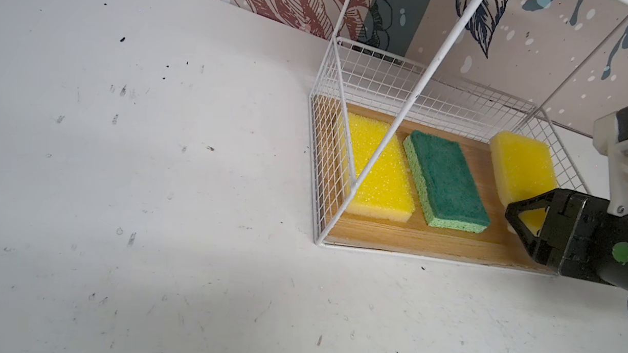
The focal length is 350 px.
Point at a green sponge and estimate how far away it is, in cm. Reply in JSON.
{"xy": [452, 204], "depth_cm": 36.3}
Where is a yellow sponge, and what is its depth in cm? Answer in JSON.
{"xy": [520, 155], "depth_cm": 40.2}
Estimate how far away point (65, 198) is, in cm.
25.7
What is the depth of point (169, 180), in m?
0.296
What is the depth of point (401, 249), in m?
0.332
